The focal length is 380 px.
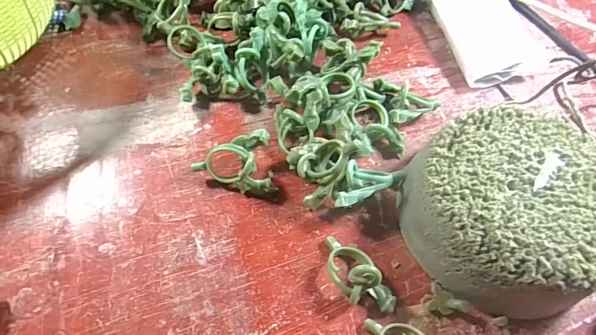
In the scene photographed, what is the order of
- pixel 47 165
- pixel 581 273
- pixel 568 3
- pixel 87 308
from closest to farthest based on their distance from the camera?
pixel 581 273, pixel 87 308, pixel 47 165, pixel 568 3

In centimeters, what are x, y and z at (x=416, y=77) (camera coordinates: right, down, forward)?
(8.6, -6.6, 27.9)

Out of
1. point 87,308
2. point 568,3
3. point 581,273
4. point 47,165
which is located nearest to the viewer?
point 581,273

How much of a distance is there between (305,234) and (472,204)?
3.46 inches

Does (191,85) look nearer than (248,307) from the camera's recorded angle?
No

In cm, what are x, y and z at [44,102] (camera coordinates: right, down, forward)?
(-16.6, -4.3, 25.0)

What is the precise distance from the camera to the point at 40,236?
8.11 inches

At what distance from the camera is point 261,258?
207 millimetres

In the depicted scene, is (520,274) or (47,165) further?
(47,165)

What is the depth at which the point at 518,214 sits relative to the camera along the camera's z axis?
177mm

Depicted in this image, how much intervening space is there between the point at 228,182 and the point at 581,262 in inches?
6.95

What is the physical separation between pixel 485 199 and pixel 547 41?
20.0 centimetres

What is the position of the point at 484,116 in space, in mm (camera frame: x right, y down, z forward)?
(103, -28, 211)

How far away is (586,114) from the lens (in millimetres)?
271

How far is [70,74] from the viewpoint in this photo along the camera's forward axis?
26.4cm

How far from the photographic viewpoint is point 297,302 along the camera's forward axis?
0.20 metres

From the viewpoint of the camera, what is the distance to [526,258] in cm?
16.9

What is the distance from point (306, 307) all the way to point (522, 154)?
13.4 centimetres

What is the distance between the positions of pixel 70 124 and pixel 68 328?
0.12 m

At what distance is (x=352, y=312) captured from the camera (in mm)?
195

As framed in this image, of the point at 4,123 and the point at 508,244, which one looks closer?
the point at 508,244

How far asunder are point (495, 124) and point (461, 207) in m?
0.06

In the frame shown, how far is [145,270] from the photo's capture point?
201 mm
